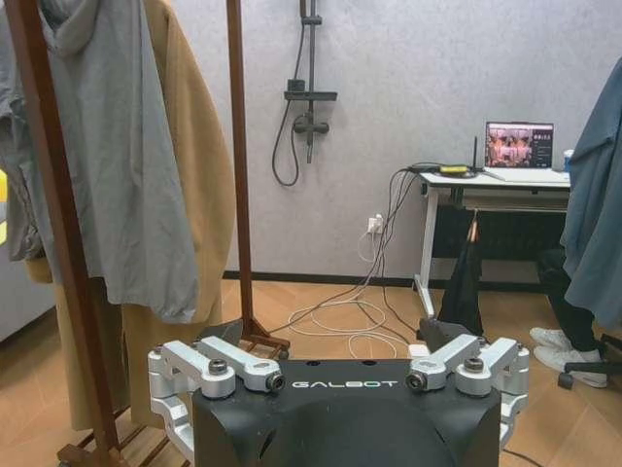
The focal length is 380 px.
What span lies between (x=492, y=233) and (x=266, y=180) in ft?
4.186

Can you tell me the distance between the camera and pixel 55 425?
49.62 inches

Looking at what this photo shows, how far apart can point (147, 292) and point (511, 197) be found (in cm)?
168.8

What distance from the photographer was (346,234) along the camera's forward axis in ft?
7.506

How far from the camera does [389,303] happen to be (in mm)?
2160

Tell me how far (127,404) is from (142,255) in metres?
0.580

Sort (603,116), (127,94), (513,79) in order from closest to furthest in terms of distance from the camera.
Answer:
(127,94)
(603,116)
(513,79)

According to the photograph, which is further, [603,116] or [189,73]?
[603,116]

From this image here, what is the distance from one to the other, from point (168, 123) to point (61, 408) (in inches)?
46.32

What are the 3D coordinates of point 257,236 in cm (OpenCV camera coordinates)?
(-34.1, -0.6, 232.8)

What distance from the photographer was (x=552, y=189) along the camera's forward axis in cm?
163.3

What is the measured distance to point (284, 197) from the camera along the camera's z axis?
88.39 inches

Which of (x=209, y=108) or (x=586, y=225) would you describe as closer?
(x=209, y=108)

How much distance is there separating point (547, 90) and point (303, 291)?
5.591 feet

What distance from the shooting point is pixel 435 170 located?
74.21 inches

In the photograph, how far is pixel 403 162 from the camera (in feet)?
7.030

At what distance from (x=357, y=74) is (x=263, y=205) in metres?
0.890

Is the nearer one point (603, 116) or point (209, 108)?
point (209, 108)

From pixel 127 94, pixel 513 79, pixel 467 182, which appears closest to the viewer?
pixel 127 94

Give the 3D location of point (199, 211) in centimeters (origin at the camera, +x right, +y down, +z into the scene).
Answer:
(-24.1, -5.6, 81.2)

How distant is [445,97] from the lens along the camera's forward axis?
202.9cm

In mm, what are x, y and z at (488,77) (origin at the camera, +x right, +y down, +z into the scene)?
(914, -838, 1987)

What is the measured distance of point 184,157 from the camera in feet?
2.507
